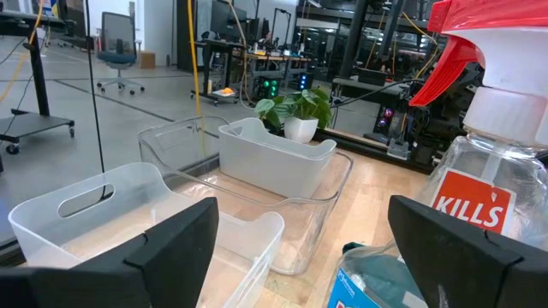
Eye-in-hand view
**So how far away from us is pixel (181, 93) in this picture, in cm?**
456

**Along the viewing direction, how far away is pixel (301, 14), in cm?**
463

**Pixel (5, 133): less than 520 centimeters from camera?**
yes

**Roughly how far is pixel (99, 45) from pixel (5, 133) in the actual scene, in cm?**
224

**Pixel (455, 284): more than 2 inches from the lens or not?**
yes

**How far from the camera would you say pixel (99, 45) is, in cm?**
382

